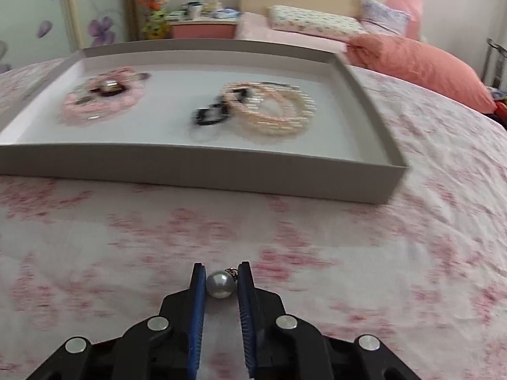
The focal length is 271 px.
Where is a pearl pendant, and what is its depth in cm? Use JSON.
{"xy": [219, 285], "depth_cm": 11.9}
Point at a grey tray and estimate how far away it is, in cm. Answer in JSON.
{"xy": [197, 171], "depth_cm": 15.3}
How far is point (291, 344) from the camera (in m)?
0.066
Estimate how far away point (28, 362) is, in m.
0.093
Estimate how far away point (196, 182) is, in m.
0.160
